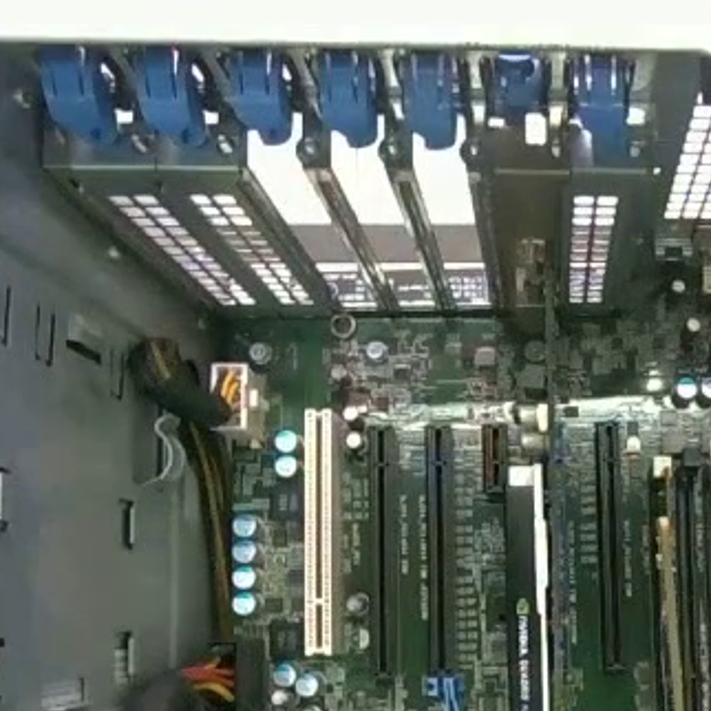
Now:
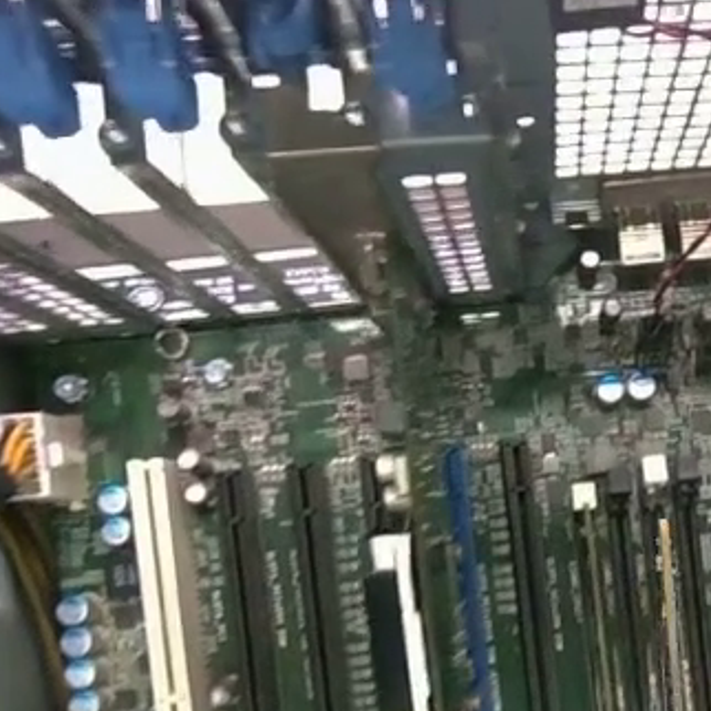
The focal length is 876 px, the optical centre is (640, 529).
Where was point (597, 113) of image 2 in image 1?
[706, 169]
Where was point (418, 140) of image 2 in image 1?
[595, 169]
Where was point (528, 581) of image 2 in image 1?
[610, 536]
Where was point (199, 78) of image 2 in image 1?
[458, 116]
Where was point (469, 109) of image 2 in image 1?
[634, 151]
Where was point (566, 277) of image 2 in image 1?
[657, 300]
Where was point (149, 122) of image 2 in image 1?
[417, 141]
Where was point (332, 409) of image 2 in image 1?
[463, 387]
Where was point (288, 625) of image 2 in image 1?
[410, 557]
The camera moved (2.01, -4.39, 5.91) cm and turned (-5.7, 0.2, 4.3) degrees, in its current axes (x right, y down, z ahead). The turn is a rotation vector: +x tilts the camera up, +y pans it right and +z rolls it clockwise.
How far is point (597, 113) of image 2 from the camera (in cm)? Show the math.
Same point in image 1: (706, 169)
Lens distortion: small
Without the rotation = (706, 169) rotated by (5.7, -0.2, -4.3) degrees = (674, 58)
Shift in x = 674 - 597 = 77 px
Pixels from centre = 674 - 640 = 34 px
Depth = (focal length × move right - pixels from centre × move ahead) / shift = (876 × 2.01 - 34 × 5.91) / 77 = (1760.76 - 200.94) / 77 = 1559.82 / 77 = 20.3 cm
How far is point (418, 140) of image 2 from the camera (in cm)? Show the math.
Same point in image 1: (595, 169)
Lens distortion: small
Without the rotation = (595, 169) rotated by (5.7, -0.2, -4.3) degrees = (558, 67)
Shift in x = 558 - 418 = 140 px
Pixels from centre = 558 - 640 = -82 px
Depth = (focal length × move right - pixels from centre × move ahead) / shift = (876 × 2.01 - (-82) × 5.91) / 140 = (1760.76 - (-484.62)) / 140 = 2245.38 / 140 = 16.0 cm
